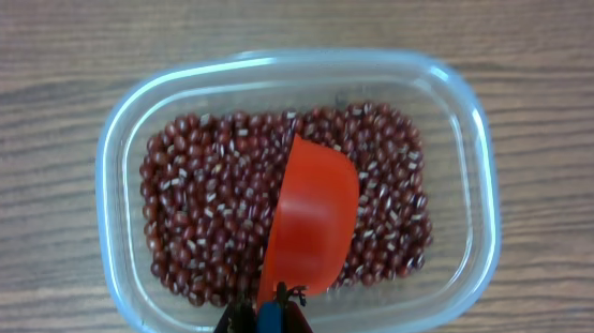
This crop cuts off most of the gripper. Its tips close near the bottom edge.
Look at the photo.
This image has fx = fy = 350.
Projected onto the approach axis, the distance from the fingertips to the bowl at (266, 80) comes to 8 centimeters.
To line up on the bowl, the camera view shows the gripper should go up.
